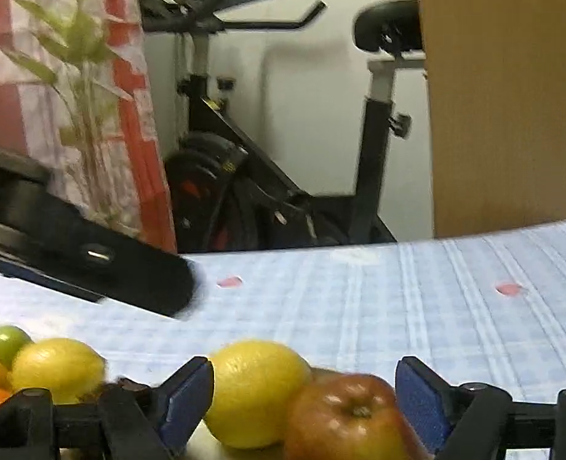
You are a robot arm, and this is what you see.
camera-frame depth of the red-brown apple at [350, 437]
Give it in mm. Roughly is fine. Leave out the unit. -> 155
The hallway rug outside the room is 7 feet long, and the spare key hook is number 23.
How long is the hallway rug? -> The hallway rug is 7 feet long.
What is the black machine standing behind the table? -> An exercise bike
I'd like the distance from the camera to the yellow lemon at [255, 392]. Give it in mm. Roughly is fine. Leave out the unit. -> 202
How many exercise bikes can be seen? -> There is one exercise bike.
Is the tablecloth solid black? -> No, it's pale blue and white.
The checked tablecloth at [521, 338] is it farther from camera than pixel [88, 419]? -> yes
